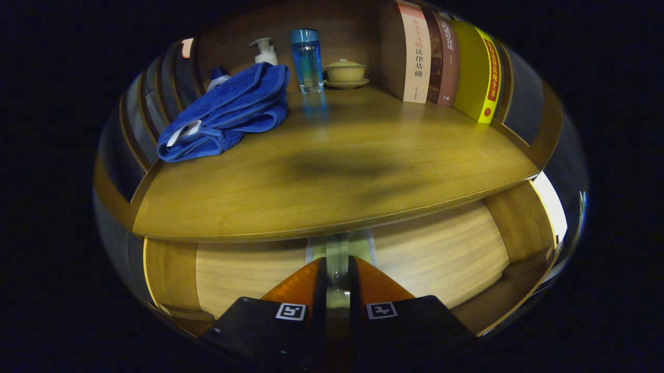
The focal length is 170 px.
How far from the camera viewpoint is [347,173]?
0.12 meters

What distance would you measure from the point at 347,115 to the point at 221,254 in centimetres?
28.8

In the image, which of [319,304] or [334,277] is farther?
[334,277]

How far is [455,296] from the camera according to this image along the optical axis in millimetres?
146

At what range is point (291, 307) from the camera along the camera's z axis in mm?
60

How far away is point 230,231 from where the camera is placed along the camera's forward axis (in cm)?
9.0

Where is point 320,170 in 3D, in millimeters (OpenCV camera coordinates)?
(-12, -19, 120)

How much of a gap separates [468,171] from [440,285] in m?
0.17

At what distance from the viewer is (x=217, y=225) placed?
93 mm

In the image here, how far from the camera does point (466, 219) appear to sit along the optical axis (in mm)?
215

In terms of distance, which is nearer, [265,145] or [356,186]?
[356,186]

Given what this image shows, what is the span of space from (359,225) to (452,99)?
0.31m

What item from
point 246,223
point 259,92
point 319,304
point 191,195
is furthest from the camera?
point 259,92

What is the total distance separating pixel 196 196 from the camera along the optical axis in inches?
4.44

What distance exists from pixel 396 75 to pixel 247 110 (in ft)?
0.82

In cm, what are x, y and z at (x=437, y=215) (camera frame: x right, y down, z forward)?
(15.4, 3.9, 22.8)

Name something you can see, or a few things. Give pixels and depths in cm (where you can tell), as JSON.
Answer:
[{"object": "wooden countertop", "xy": [363, 191], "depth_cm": 10.4}, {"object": "crumpled blue towel", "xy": [229, 111], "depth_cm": 13.0}, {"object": "tall blue bottle", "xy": [307, 59]}, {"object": "drawer", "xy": [441, 259], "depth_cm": 18.6}, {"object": "small blue-capped bottle", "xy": [218, 76]}, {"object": "white pump bottle", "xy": [265, 51]}]

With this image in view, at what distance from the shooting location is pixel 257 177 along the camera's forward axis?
0.393 ft
